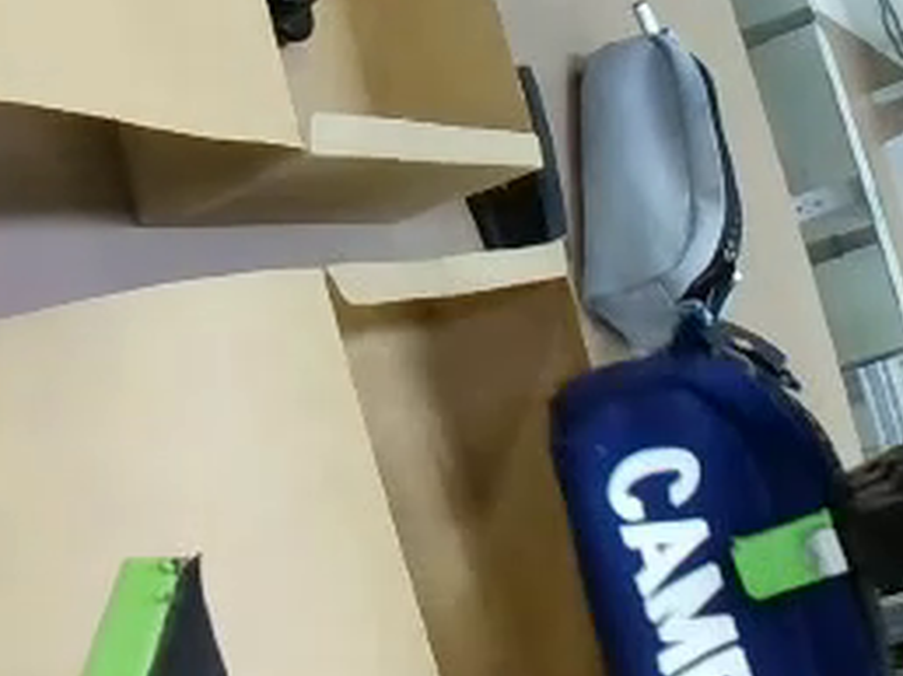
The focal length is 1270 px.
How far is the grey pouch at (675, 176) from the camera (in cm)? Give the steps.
True size ~ 9.6 cm
Edge pixels: (584, 178), (734, 175)
Size in pixels = sqrt((734 - 584)**2 + (178 - 175)**2) = 150 px
Distance = focal length * true size / size in pixels = 1270 * 9.6 / 150 = 81.3 cm
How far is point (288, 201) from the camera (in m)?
0.50
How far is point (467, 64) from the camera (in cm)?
60.2
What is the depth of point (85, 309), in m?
0.34
